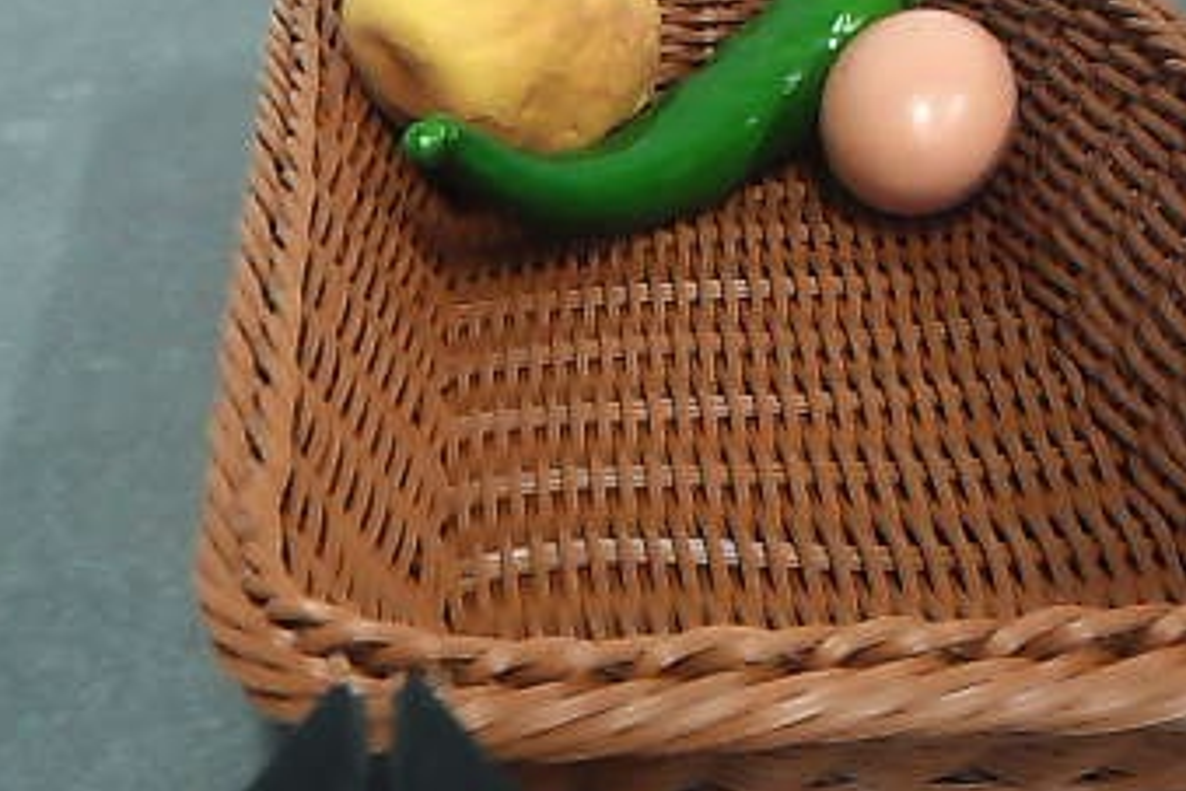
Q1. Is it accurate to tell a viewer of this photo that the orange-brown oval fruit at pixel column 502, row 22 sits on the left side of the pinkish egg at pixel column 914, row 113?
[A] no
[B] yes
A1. [B]

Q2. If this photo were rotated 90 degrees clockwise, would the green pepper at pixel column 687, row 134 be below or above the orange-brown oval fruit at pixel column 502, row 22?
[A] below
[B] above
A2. [A]

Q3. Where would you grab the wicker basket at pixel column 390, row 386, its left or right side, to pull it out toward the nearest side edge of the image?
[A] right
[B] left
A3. [B]

